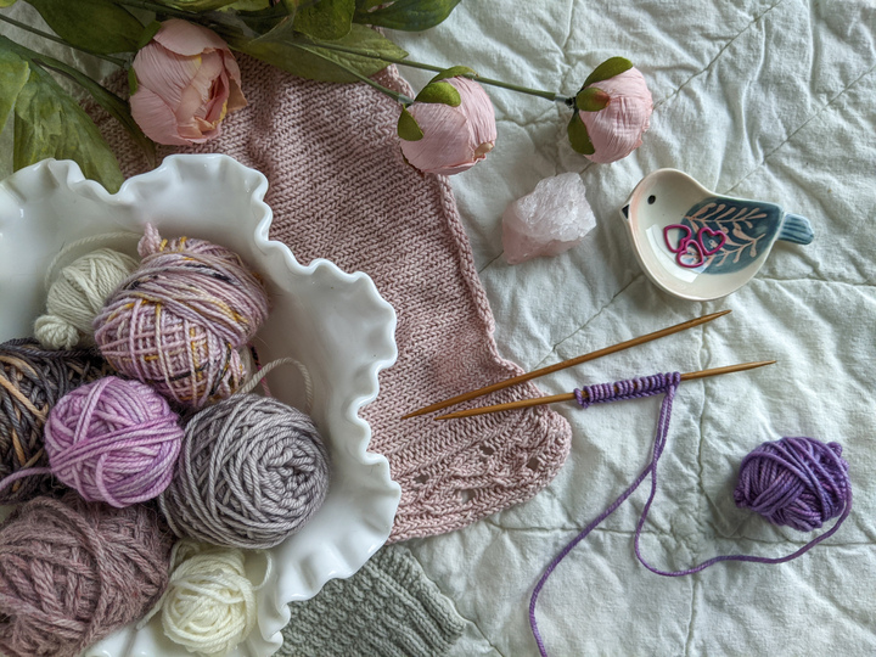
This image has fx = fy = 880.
Judging by the image, how wide do you think the variegated yarn ball at column 184, row 319 is in m? 0.058
What's the minimum gripper opening that fits around the ceramic bird dish at column 703, row 235 in m? 0.052
Camera-wise, the purple yarn ball at column 113, row 442 or the wooden knitting needle at column 572, row 394, which is closer? purple yarn ball
Tell me how wide the purple yarn ball at column 113, row 442 is. (in m) 0.049
Please compute the straight-line distance between the wooden knitting needle at column 572, row 394 and the variegated yarn ball at column 184, row 319. (in m) 0.181
What's the actual width across the gray yarn ball at column 247, row 473 in m? 0.066
Estimate the distance from the camera to the variegated yarn ball at column 184, row 319. (in m) 0.327
Which one's nearer, the pink knitted swatch at column 409, row 273 or the gray yarn ball at column 247, row 473? gray yarn ball
